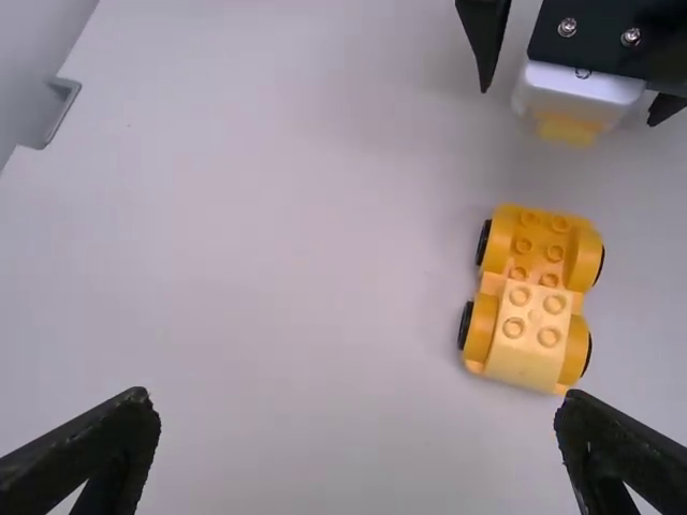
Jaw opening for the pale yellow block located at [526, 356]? 32mm
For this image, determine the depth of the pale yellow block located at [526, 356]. 196mm
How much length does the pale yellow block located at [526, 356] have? 49mm
